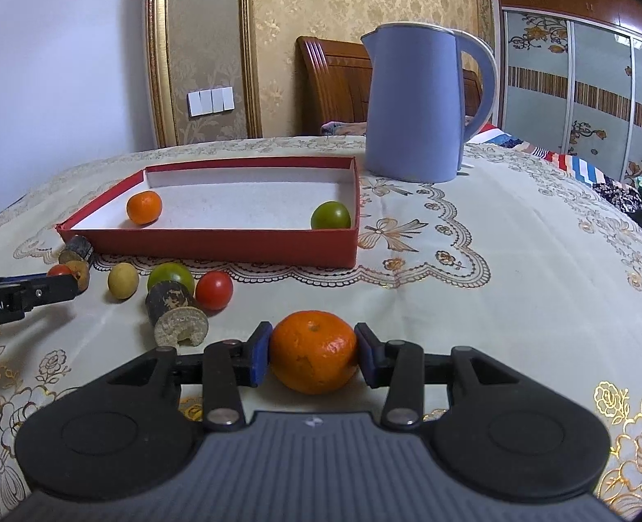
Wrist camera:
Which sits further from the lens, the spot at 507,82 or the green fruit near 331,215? spot at 507,82
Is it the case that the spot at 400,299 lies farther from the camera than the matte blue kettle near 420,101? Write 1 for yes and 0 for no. 0
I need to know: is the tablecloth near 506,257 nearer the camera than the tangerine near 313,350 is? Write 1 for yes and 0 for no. 0
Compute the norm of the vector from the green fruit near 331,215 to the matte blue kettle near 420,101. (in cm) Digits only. 24.3
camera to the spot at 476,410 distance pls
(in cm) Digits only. 5.4
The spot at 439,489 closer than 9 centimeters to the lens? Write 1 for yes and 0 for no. 1
